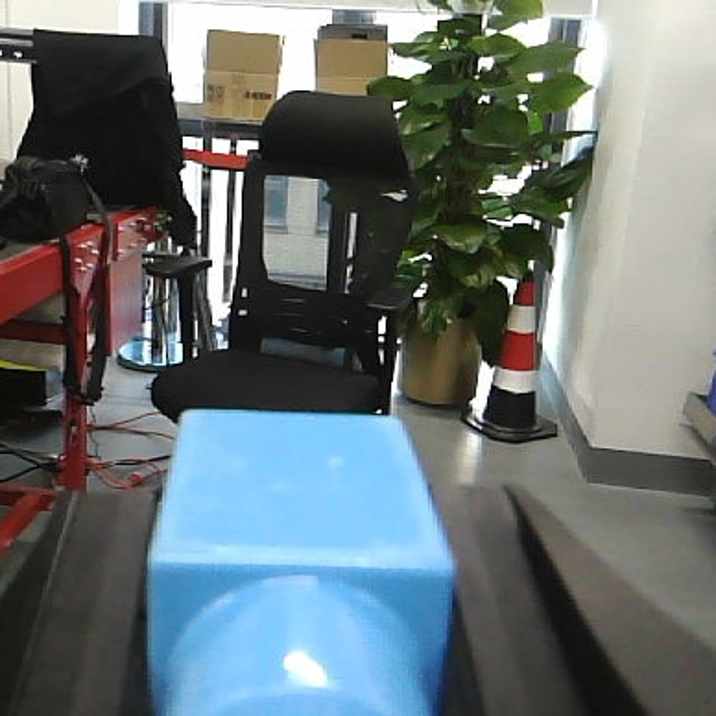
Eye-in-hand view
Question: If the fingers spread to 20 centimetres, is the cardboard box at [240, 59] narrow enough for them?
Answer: No

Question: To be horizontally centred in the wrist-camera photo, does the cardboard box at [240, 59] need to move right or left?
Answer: Right

